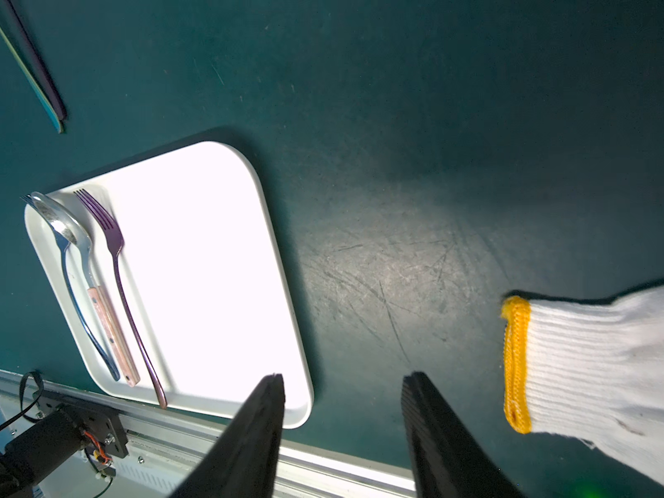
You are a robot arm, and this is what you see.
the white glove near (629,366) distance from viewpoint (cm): 14
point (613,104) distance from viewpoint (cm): 12
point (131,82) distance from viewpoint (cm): 21
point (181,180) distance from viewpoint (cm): 22
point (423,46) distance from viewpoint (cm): 14
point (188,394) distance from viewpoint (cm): 30
